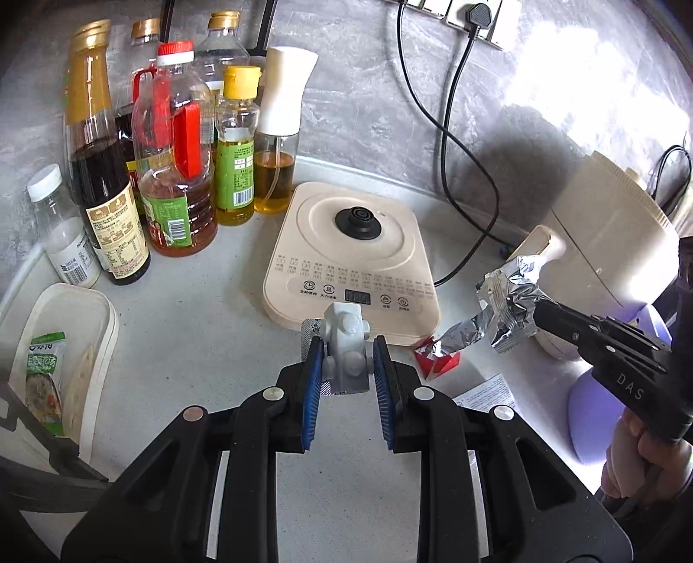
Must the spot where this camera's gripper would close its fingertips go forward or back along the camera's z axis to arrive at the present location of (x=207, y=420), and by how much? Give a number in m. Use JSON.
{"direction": "back", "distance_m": 0.069}

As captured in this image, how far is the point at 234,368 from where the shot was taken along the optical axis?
19.6 cm

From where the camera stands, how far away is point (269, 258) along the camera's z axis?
0.931ft

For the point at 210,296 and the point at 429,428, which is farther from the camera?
the point at 210,296

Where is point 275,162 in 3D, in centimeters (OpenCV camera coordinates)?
(-8.3, -13.6, 28.8)

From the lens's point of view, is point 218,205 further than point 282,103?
Yes

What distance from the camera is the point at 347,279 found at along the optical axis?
254 mm

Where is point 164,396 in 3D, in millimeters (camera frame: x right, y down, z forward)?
(-144, 94, 160)

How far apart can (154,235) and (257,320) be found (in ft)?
0.48

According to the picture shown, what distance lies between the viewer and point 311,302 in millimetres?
225

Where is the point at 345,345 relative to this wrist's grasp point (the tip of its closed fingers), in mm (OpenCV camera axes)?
(0, -5, -15)

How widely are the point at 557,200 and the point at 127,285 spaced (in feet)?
1.79

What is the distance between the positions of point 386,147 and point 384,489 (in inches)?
15.25

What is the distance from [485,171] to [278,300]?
301mm

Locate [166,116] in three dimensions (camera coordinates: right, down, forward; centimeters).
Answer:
(-14.6, -13.1, 15.0)

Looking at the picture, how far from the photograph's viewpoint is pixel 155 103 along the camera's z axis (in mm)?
140

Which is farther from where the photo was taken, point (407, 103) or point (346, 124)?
point (346, 124)

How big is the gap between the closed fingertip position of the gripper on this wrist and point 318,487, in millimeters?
121

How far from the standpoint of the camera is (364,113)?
301 millimetres

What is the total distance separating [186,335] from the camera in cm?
20.0

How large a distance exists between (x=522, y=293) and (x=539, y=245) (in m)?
0.13

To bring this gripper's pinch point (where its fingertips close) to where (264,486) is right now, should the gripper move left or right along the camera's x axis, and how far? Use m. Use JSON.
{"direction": "left", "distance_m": 0.017}

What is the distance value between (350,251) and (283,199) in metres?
0.12

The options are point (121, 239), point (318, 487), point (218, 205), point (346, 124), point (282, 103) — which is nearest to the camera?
point (318, 487)

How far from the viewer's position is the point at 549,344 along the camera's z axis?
27.3cm

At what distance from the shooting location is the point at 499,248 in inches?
16.49

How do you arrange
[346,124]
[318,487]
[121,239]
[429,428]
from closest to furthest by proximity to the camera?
[429,428], [318,487], [121,239], [346,124]
